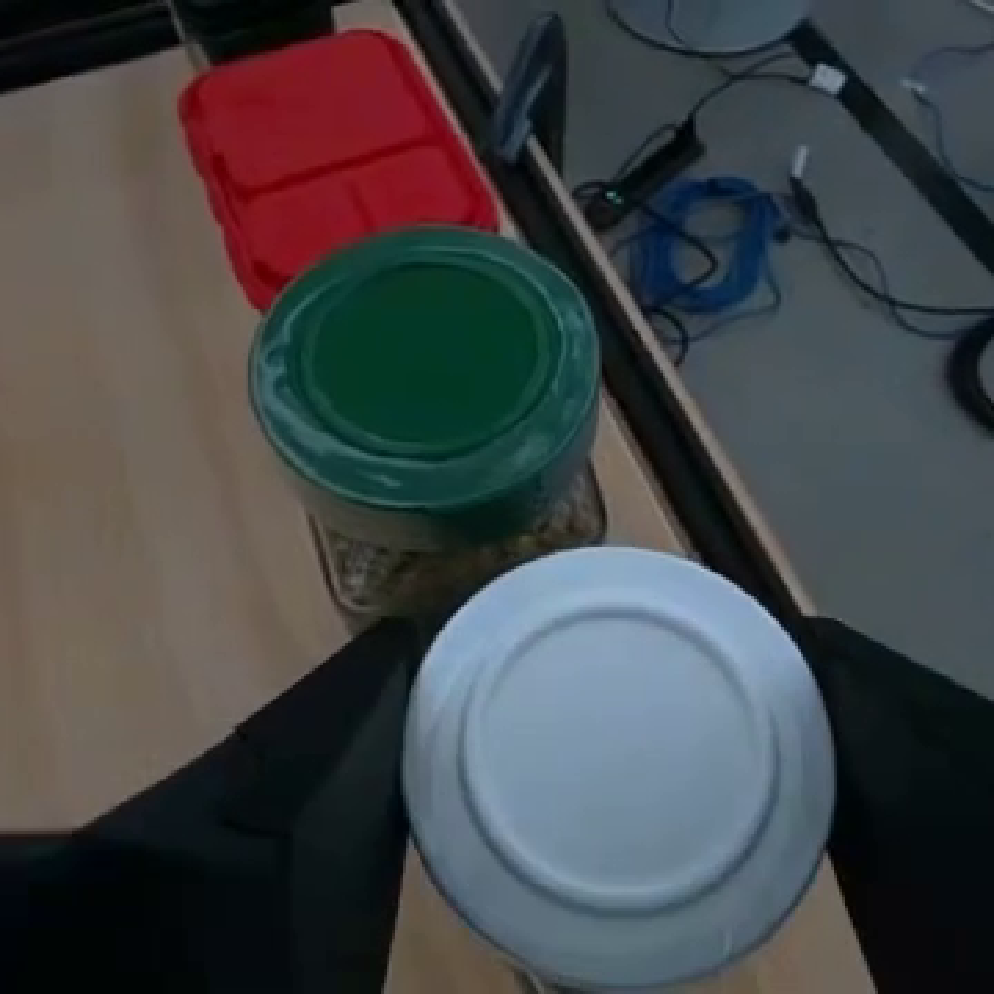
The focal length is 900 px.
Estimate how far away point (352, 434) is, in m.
0.110
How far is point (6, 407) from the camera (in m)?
0.241
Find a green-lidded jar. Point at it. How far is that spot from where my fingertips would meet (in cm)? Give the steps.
Where the fingertips would meet: at (611, 654), depth ≈ 10.9 cm
Green-lidded jar: at (423, 357), depth ≈ 11.4 cm
Forward = object depth − fingertip depth = 11.4 − 10.9 = 0.5 cm
Right of the fingertips ≈ -2.3 cm
Down from the fingertips ≈ -3.7 cm
Straight-line distance = √(forward² + right² + down²) = √(0.5² + (-2.3)² + (-3.7)²) = 4.4 cm
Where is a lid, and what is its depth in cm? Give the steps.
Pixel: (332, 161)
Edge pixels: (211, 197), (446, 116)
Span in pixels = √((446 − 211)² + (197 − 116)²) = 249 px
True span ≈ 4.7 cm
Distance = focal length × true span / span in pixels = 900 × 4.7 / 249 = 17.0 cm
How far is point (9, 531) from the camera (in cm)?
22.4
